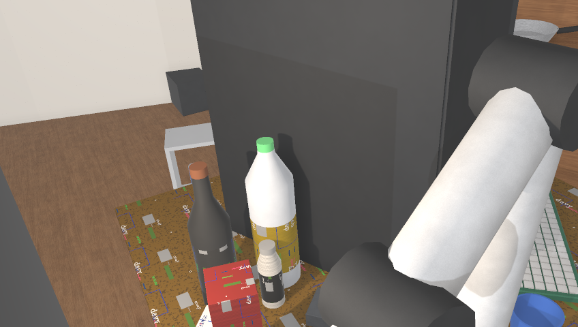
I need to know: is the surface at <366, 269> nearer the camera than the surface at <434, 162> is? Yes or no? yes
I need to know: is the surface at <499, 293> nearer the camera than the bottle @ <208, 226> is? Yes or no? yes
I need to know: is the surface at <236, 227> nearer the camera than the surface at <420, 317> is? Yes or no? no
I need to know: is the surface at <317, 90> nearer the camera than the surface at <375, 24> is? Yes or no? no
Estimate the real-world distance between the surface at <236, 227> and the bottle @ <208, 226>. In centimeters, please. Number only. 29.2
